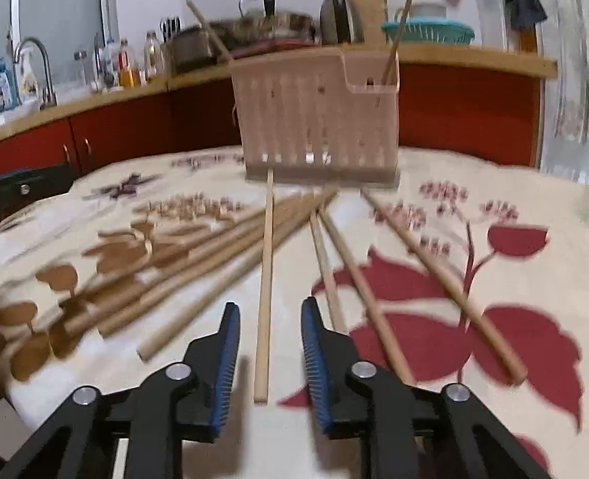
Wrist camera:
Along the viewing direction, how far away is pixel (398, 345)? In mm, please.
139
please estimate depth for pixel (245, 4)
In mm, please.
806
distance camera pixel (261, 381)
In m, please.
0.128
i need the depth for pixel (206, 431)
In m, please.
0.064
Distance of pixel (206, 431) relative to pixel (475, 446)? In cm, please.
6.4
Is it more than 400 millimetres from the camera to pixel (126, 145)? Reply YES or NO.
YES.
